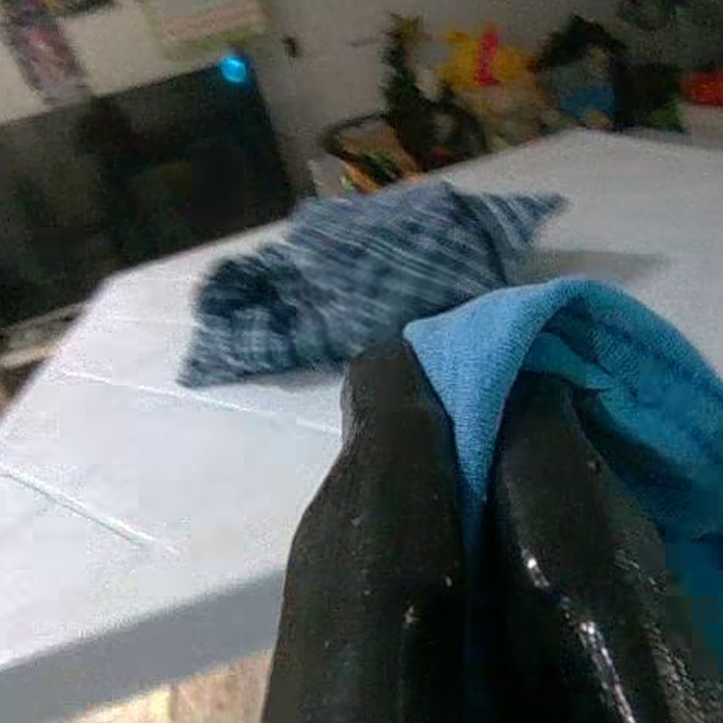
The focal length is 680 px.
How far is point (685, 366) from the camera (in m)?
0.092
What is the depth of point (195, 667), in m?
0.288
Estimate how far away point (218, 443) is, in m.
0.388
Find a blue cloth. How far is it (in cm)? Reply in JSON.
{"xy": [363, 265], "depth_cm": 41.9}
